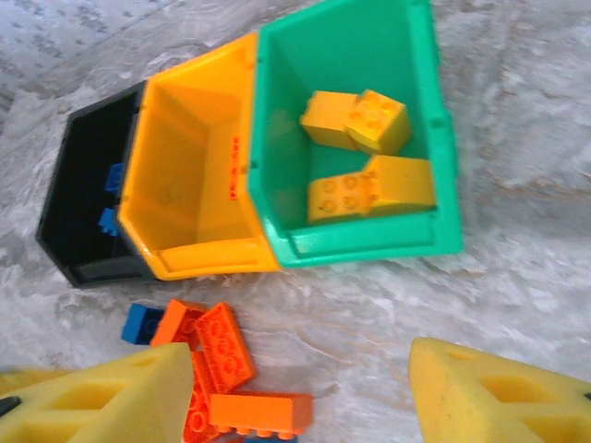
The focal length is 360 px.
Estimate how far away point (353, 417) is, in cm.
23.3
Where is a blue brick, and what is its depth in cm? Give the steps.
Pixel: (142, 322)
Edges: (135, 343), (147, 308)
Apparent span = √((147 - 135)² + (343 - 308)²) = 37 px
Physical span ≈ 3.1 cm
Depth = focal length · physical span / apparent span = 360 · 3.1 / 37 = 30.2 cm
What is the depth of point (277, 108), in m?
0.26
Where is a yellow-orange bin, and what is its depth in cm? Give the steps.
Pixel: (187, 214)
Edges: (182, 65), (202, 274)
Apparent span = √((202 - 182)² + (274 - 65)²) = 210 px
Physical span ≈ 18.2 cm
Depth = focal length · physical span / apparent span = 360 · 18.2 / 210 = 31.2 cm
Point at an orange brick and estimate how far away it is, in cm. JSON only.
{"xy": [286, 414], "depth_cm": 22.2}
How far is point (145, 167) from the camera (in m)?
0.30
